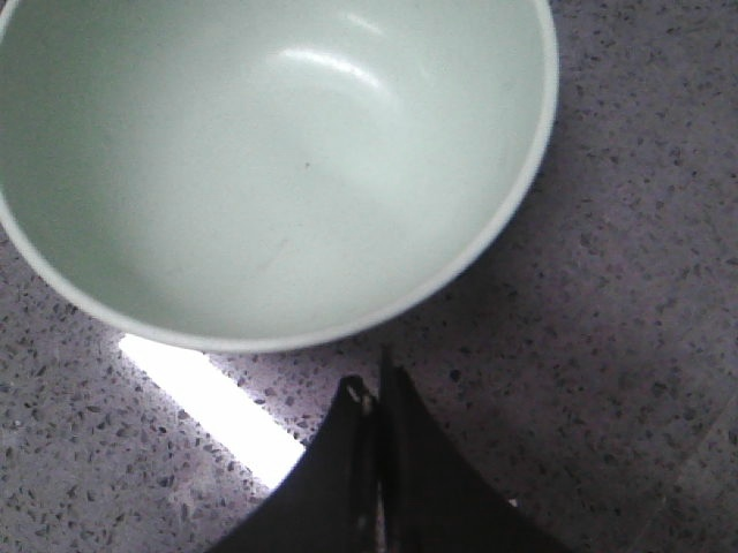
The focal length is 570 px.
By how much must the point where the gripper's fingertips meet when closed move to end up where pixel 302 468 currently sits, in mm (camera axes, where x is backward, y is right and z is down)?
(37, -12, -3)

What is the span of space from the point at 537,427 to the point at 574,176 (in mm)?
77

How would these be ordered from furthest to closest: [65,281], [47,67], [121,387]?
[121,387], [47,67], [65,281]

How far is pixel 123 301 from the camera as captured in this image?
0.119m

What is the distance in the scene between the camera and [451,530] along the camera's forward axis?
6.4 centimetres

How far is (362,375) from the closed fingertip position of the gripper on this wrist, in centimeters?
4.9

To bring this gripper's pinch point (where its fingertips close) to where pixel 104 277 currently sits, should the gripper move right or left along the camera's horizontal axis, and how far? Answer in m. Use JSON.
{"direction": "left", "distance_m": 0.060}

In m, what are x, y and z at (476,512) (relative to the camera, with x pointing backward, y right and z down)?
(-0.068, 0.013, 0.030)

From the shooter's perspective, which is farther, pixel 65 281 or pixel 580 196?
pixel 580 196

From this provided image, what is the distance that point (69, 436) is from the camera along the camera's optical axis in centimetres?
16.5

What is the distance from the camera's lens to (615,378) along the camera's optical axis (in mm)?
161

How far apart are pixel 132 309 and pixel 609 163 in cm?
14.5

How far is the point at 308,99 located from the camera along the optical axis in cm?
18.1

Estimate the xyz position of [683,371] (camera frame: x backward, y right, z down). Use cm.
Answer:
(-16.0, 8.9, 3.0)

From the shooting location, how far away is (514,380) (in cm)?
16.2

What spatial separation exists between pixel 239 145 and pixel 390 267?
2.48 inches

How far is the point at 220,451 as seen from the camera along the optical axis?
0.162m

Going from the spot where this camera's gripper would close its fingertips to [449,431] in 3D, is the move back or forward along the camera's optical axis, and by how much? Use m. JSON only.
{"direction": "forward", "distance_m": 0.043}

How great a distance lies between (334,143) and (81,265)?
0.277ft

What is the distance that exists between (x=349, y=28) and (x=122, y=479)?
149mm

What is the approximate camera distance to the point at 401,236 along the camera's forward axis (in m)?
0.165

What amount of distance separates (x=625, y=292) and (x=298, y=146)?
0.107m

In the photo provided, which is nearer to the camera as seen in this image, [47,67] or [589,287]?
[47,67]

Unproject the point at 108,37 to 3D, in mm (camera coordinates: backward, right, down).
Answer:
(-154, -69, -61)

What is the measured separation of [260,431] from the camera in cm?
16.2

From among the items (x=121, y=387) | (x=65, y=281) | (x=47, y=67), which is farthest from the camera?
(x=121, y=387)
